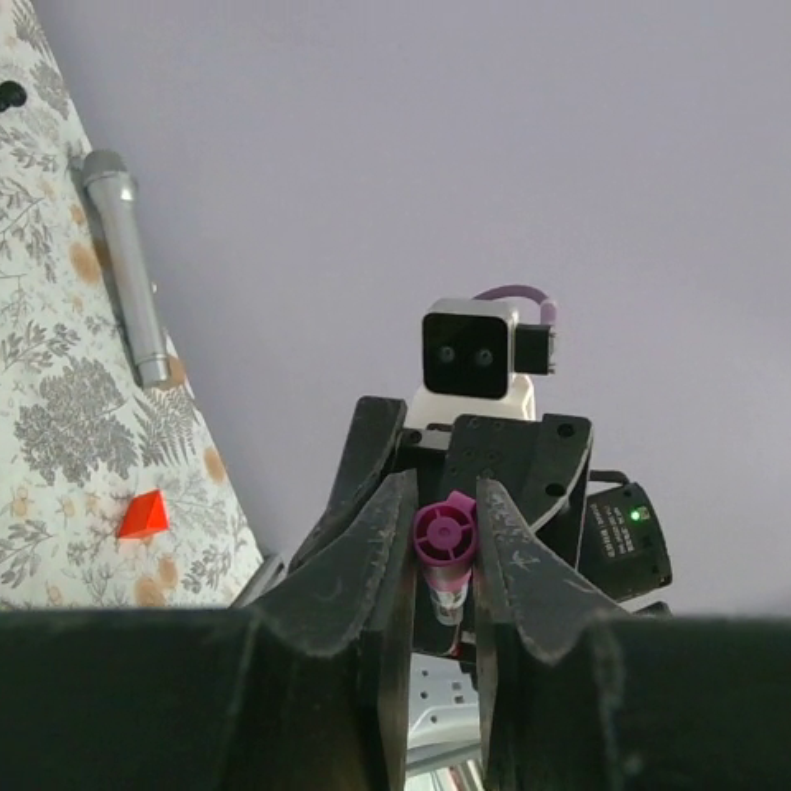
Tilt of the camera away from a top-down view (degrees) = 81
